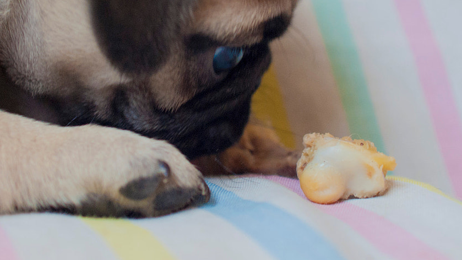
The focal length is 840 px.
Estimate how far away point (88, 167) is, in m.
0.216
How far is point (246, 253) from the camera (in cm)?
18.9
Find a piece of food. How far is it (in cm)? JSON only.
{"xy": [341, 168], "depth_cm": 24.0}
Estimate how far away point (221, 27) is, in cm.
23.7
